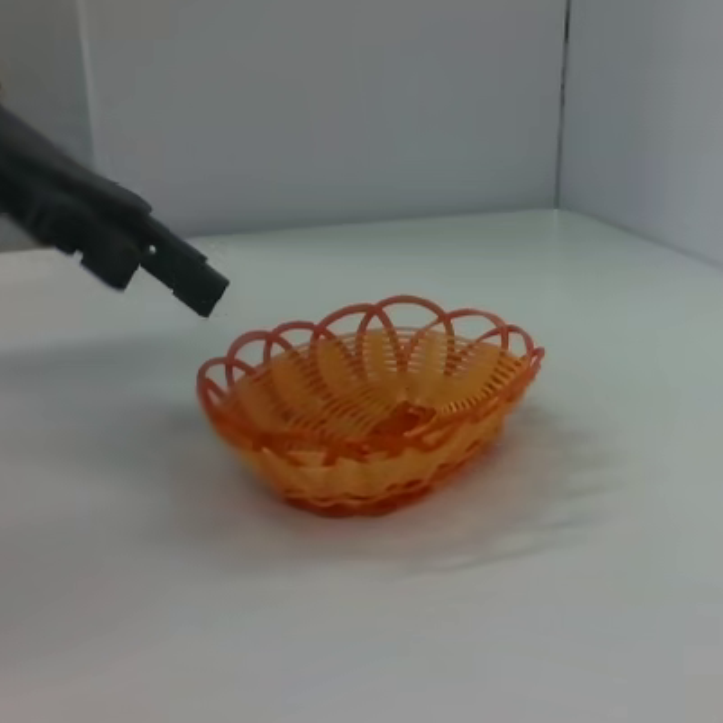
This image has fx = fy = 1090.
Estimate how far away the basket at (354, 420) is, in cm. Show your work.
Real span ≈ 13.1 cm
Edges: (232, 446), (539, 364)
Apparent span = √((539 - 232)² + (446 - 364)²) = 318 px
Distance from the camera = focal length × real span / apparent span = 1090 × 13.1 / 318 = 44.9 cm
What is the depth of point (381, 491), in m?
0.413
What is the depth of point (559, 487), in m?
0.450
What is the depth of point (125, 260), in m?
0.439
